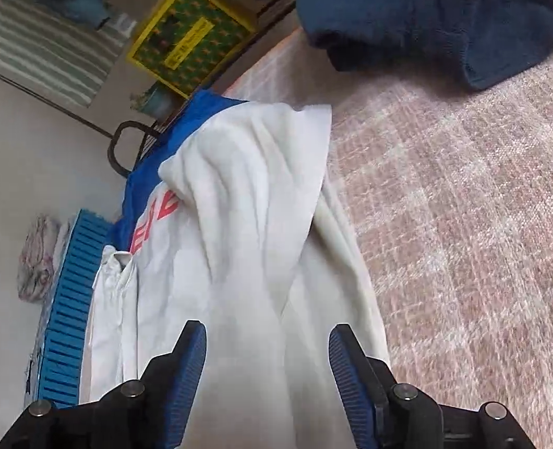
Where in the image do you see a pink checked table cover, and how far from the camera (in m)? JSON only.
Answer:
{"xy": [521, 248], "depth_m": 0.116}

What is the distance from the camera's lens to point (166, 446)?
0.06 meters

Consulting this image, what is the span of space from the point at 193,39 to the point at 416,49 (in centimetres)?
85.2

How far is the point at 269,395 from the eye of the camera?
0.510 feet

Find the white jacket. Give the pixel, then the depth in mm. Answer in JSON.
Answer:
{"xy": [249, 216], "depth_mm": 211}

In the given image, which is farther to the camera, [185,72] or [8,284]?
[8,284]

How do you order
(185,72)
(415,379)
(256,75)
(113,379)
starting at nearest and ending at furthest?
(415,379)
(113,379)
(256,75)
(185,72)

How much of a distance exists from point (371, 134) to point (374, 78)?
0.201 feet

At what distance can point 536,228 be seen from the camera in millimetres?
113

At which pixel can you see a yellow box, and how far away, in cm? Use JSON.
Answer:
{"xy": [189, 34], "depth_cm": 82.0}

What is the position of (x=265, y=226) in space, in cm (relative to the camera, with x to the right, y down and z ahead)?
(-0.7, 0.1, 20.7)

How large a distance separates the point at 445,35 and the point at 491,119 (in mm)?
66

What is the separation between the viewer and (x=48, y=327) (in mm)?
1535

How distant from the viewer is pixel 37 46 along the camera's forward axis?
0.79m

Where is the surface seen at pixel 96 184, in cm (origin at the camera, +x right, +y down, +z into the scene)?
(-123.0, -29.2, 195.3)

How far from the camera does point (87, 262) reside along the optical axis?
1956mm

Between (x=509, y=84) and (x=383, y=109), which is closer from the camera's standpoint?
(x=509, y=84)

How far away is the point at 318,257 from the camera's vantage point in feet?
0.64

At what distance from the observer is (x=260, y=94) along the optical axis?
0.37m

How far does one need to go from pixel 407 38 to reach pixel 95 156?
2.02 metres

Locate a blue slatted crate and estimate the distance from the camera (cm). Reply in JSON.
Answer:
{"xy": [69, 315], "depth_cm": 168.1}
